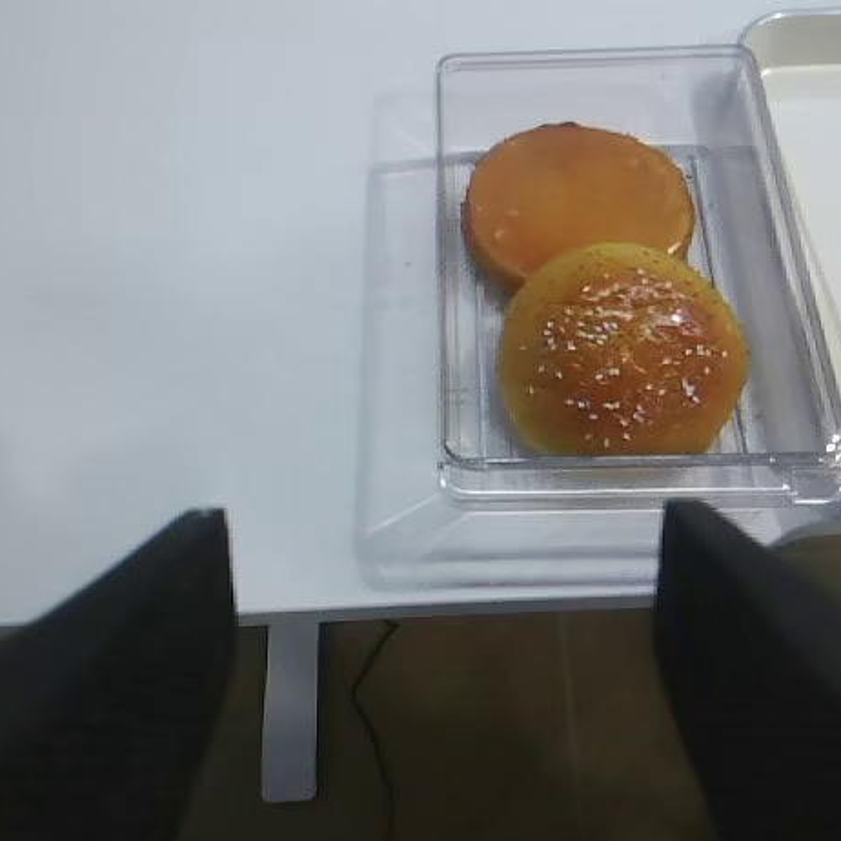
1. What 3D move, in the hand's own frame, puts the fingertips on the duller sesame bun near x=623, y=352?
3 inches right; 1 inch down; 7 inches forward
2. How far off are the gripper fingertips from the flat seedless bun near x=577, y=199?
Approx. 11 inches
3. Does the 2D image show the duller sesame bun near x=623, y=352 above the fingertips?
Yes
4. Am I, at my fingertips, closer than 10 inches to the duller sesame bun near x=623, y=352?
Yes
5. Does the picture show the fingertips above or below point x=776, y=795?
Above
